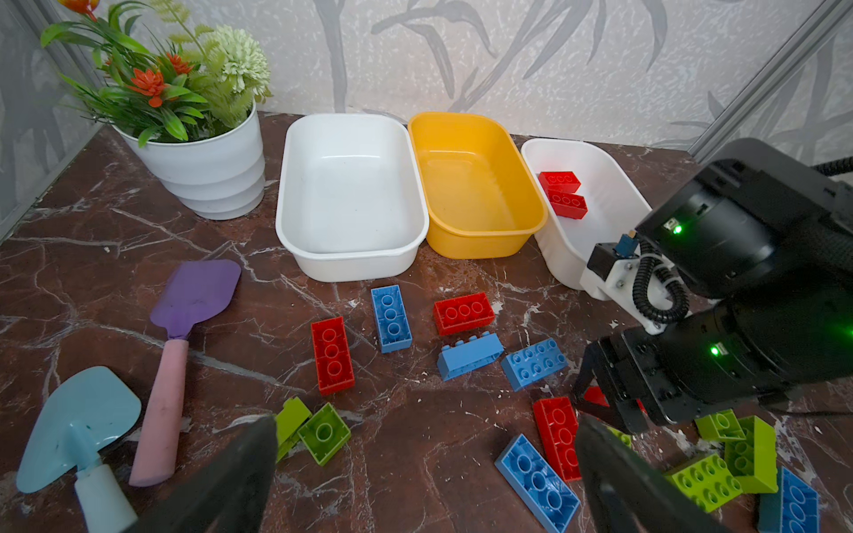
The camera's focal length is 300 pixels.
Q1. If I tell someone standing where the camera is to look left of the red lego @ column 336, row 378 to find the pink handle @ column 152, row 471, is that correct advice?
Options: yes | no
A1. yes

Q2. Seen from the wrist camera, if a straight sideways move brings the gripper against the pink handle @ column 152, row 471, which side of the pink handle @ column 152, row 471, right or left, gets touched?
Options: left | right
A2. right

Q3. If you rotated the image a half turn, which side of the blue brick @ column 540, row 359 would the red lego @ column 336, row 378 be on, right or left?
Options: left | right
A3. right

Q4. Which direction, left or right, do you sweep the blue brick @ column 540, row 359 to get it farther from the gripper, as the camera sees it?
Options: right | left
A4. right

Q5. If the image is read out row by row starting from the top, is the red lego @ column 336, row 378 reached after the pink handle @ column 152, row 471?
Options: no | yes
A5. no

